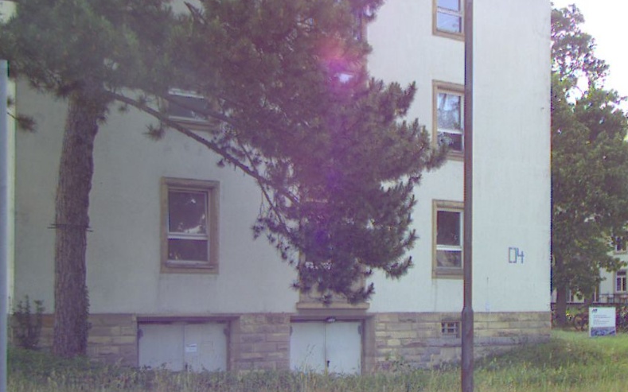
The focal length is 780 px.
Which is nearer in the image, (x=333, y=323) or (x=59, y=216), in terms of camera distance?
(x=59, y=216)

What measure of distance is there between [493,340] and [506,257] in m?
2.60

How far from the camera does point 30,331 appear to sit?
17.3 metres

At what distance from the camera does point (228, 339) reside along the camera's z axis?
2003cm

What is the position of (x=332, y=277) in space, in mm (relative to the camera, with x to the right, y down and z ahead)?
(326, 1462, 14324)

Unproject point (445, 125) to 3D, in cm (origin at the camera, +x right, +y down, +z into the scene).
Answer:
(403, -205, 2444)

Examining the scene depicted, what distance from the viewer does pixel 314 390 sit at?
9.04 metres

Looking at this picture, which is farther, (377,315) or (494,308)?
(494,308)

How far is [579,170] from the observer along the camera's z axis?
40507 mm

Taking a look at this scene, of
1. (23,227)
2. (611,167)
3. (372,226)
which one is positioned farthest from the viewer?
(611,167)

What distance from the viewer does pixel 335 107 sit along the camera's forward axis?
9849 mm

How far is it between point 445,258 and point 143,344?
40.8 feet

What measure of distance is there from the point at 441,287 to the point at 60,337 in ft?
41.3

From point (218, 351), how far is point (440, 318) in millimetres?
7275

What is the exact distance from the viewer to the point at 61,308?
14125 mm

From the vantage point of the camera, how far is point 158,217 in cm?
1914

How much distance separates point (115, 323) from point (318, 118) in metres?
9.89

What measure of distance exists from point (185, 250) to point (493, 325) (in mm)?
9809

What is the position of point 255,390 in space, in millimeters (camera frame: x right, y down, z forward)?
(-724, 2307, 9461)

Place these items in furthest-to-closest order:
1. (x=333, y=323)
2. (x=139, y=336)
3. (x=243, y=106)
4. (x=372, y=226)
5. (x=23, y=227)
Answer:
(x=333, y=323)
(x=139, y=336)
(x=23, y=227)
(x=372, y=226)
(x=243, y=106)

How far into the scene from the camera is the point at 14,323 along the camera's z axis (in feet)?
56.3

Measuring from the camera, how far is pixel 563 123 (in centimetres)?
3837

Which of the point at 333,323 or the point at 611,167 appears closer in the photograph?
the point at 333,323
